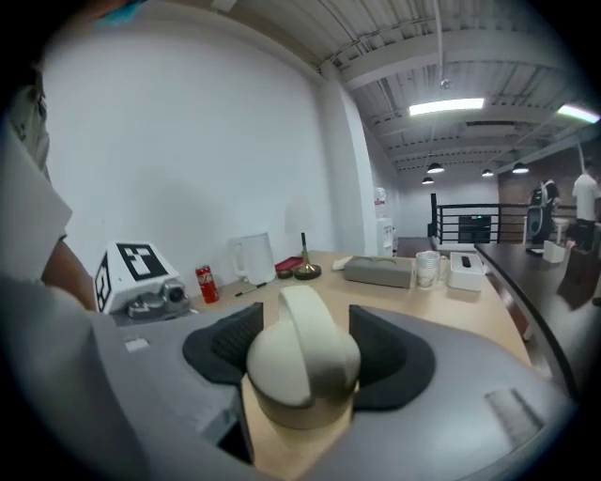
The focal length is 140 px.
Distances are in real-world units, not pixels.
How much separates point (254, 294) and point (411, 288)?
1.847 feet

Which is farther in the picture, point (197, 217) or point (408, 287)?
point (197, 217)

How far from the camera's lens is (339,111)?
1142mm

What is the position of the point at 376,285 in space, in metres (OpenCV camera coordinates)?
(0.253, 0.175, 0.460)

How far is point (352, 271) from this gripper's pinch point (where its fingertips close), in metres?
0.452

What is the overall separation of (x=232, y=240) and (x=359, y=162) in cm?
130.9

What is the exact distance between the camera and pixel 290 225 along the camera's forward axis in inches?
22.64

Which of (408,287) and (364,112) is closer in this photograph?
(408,287)

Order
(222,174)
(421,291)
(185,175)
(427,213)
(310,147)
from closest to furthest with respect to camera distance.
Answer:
1. (421,291)
2. (185,175)
3. (222,174)
4. (310,147)
5. (427,213)

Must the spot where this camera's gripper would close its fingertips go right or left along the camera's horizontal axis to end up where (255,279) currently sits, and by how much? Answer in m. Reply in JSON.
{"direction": "left", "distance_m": 0.203}

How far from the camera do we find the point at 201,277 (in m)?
0.426

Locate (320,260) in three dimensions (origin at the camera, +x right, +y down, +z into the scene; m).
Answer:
(0.091, 0.142, 0.812)

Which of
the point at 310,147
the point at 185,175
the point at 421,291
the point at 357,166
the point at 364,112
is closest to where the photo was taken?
the point at 421,291

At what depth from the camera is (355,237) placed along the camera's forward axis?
1.334m

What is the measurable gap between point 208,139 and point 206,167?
0.495ft

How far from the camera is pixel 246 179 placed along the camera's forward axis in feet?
2.279

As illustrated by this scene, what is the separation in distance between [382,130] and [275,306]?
3769 millimetres

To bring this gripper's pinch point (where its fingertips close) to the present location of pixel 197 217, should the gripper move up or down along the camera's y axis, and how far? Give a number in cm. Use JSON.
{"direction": "up", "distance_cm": 13.4}

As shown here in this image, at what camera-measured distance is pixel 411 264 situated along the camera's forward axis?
0.422 metres

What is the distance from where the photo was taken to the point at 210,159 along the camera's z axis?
0.548 metres

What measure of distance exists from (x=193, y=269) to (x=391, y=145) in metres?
5.102

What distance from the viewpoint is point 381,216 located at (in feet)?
5.997

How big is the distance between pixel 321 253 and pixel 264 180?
23.37 inches

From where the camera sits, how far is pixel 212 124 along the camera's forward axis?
525 mm

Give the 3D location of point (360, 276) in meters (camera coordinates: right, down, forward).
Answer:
(0.205, 0.150, 0.496)

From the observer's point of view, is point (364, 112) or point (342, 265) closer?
point (342, 265)

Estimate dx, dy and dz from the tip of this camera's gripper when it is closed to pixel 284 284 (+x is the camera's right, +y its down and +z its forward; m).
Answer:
(-0.081, 0.149, 0.468)
